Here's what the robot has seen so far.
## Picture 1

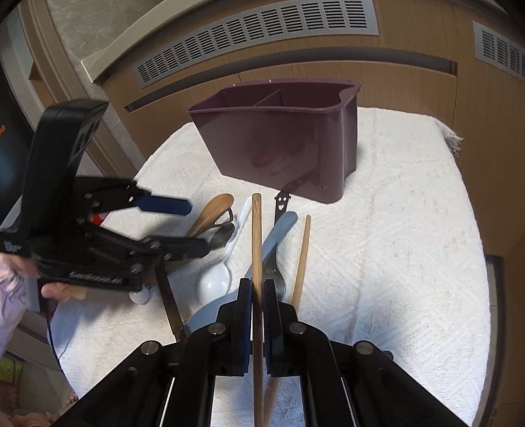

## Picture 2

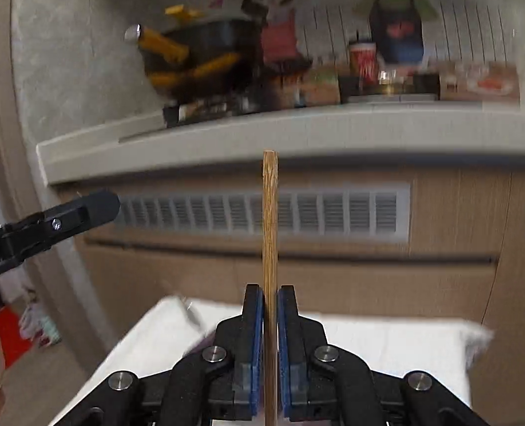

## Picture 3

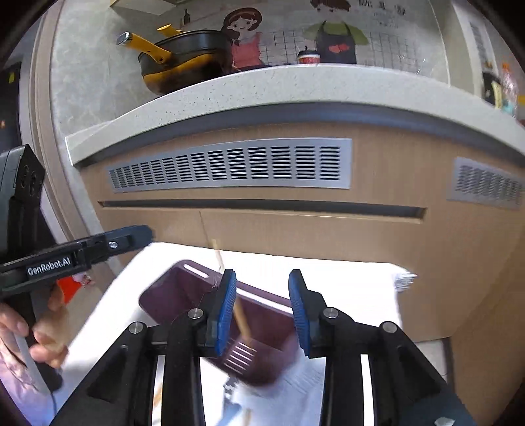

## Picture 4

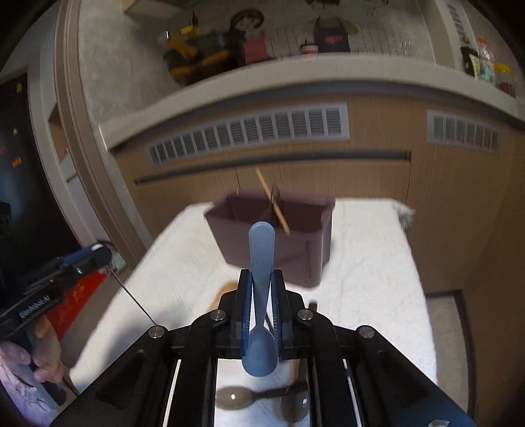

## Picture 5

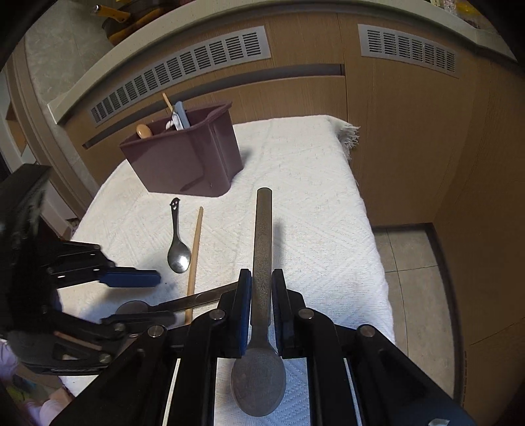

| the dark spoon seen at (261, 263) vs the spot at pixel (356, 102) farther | spot at pixel (356, 102) |
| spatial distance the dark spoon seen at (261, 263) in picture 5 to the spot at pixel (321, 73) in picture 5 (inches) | 16.7 |
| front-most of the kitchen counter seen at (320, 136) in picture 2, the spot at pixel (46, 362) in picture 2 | kitchen counter seen at (320, 136) in picture 2 |
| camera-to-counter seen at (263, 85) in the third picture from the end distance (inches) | 9.0 |
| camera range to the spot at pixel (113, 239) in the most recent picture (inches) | 10.3 |
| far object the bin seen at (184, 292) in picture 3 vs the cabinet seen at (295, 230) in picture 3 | cabinet |
